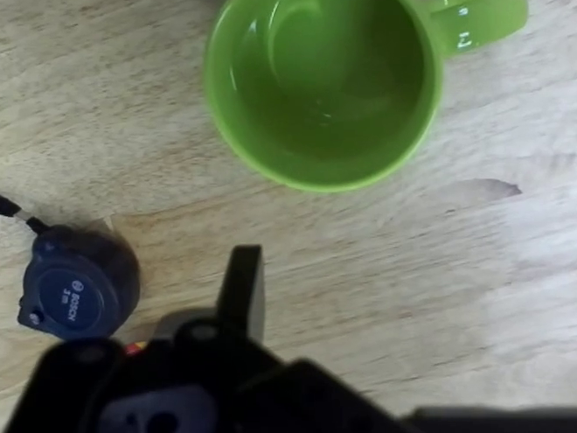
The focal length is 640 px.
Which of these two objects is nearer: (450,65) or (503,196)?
(450,65)

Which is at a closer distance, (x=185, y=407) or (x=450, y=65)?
(x=185, y=407)

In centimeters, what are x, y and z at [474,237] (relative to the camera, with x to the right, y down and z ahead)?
(10.1, 1.1, 34.3)

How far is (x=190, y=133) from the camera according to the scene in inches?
13.58

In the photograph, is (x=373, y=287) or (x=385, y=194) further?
(x=373, y=287)

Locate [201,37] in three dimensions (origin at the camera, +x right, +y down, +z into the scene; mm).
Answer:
(-44, -91, 323)

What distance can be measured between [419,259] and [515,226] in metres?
0.054

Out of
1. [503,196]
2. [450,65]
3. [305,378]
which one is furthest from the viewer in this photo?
[503,196]

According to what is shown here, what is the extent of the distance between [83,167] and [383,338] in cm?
19.8

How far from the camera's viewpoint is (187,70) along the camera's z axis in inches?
13.03

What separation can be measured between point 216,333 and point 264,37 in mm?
222

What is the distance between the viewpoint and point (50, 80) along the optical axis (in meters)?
0.345

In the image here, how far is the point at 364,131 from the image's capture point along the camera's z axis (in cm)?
30.5

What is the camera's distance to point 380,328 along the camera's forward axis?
376mm

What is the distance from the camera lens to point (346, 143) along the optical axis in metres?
0.296

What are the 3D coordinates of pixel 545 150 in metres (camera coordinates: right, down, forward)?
(0.130, -0.034, 0.317)

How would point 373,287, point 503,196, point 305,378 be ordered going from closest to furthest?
point 305,378 → point 503,196 → point 373,287

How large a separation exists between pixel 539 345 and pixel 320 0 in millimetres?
227

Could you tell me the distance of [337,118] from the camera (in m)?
0.318

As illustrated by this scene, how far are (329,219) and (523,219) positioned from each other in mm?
103

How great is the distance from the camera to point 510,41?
11.76 inches

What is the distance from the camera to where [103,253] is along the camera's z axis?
36.1cm

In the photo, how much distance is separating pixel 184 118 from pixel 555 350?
0.245 m
